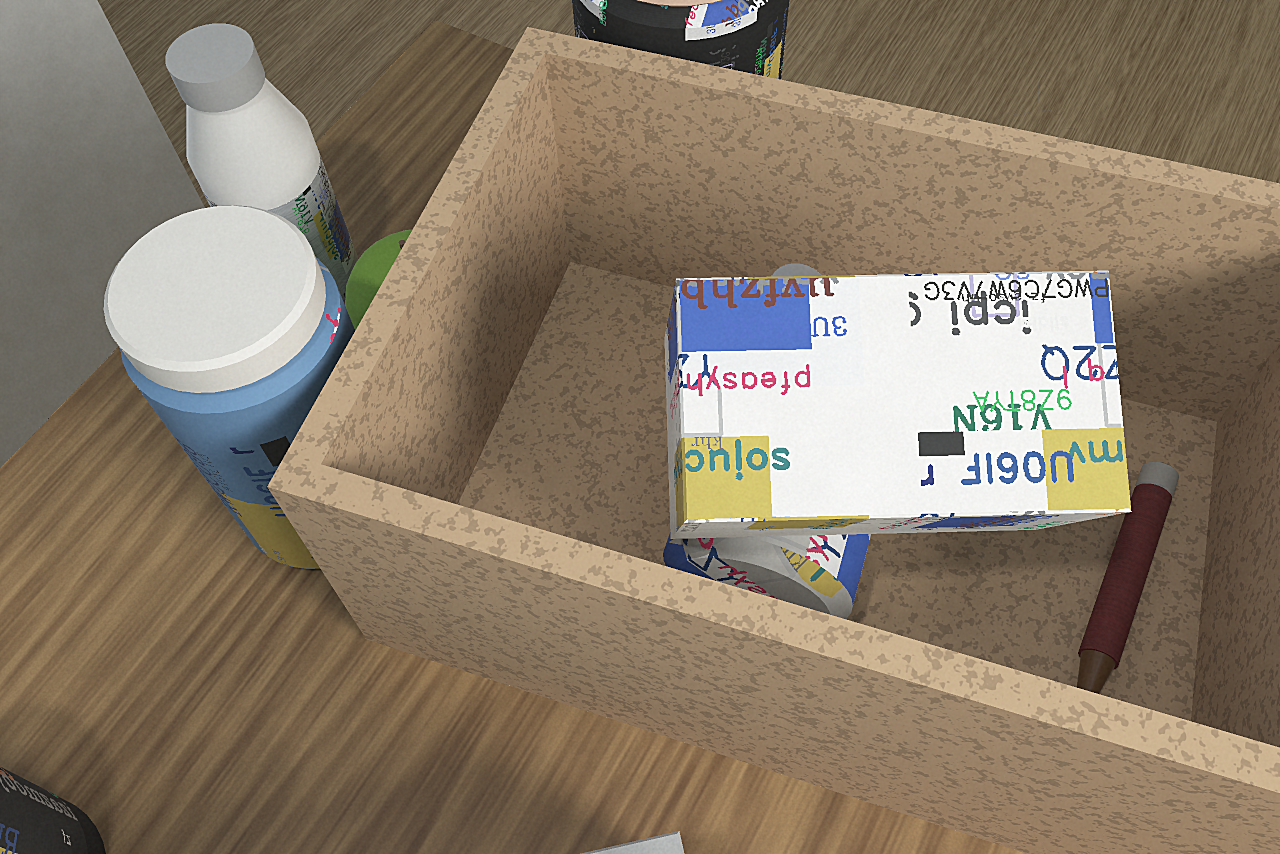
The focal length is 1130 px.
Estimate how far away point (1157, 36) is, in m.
1.710
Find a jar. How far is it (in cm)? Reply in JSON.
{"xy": [231, 350], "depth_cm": 32.1}
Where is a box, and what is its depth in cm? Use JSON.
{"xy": [892, 404], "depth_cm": 30.0}
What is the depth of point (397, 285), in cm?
35.4
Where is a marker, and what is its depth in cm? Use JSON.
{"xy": [1126, 575], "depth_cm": 40.8}
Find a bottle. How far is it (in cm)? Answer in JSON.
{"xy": [255, 141], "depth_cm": 40.4}
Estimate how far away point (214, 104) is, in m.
0.389
